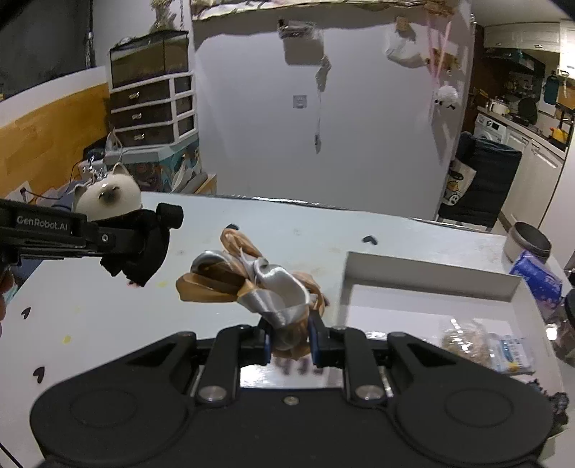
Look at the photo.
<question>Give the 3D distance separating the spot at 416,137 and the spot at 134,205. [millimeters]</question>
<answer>1048 millimeters</answer>
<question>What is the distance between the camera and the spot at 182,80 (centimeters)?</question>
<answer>88.1 centimeters</answer>
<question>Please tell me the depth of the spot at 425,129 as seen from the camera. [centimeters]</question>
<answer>93.3 centimeters</answer>
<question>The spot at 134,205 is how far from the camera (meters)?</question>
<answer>0.534 meters</answer>
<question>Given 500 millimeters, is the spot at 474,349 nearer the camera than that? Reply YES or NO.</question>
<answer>YES</answer>
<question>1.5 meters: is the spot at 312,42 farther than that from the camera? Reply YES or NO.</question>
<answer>NO</answer>
